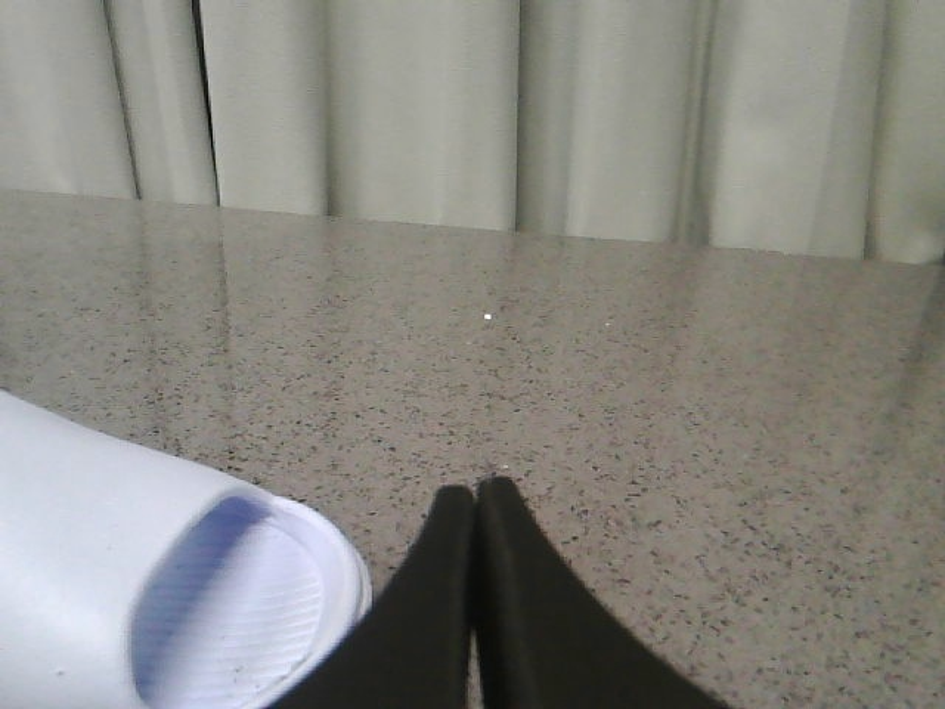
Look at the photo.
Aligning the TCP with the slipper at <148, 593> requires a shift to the left.
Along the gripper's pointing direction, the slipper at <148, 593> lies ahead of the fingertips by 0.040 m.
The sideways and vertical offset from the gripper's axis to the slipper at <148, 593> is 0.076 m to the left and 0.043 m down.
